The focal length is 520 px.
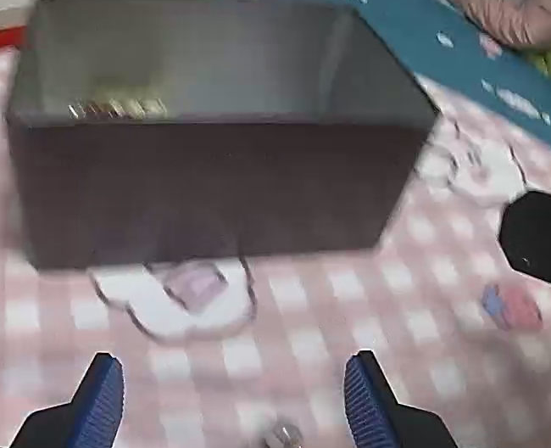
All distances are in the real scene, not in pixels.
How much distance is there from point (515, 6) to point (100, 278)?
1364mm

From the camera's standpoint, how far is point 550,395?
18.7 cm

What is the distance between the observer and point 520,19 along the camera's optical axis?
1175mm

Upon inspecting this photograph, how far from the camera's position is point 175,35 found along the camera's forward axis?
222 millimetres

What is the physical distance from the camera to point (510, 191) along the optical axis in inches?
10.91

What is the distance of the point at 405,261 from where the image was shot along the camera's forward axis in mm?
222

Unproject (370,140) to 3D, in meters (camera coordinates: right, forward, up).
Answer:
(0.032, 0.172, 0.028)

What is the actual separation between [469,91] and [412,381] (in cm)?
94.6

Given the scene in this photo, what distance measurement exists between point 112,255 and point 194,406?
0.062m

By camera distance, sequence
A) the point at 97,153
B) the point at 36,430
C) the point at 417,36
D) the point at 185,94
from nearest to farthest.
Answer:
the point at 36,430 < the point at 97,153 < the point at 185,94 < the point at 417,36

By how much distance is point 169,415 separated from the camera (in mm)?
154

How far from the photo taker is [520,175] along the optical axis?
291 mm

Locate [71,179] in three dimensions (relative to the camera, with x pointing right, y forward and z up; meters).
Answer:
(-0.062, 0.152, 0.014)

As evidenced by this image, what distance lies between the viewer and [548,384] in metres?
0.191

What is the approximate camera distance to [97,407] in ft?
0.313

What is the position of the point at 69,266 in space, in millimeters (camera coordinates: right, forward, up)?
(-75, 181, -16)

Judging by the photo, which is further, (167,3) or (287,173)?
(167,3)

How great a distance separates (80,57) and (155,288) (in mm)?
111

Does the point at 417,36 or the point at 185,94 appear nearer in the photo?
the point at 185,94

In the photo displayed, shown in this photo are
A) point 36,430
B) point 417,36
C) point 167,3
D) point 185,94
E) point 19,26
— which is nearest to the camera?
point 36,430

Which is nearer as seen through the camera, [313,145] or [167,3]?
[313,145]

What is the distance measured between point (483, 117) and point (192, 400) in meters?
0.268

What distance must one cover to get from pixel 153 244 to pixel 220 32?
0.106m
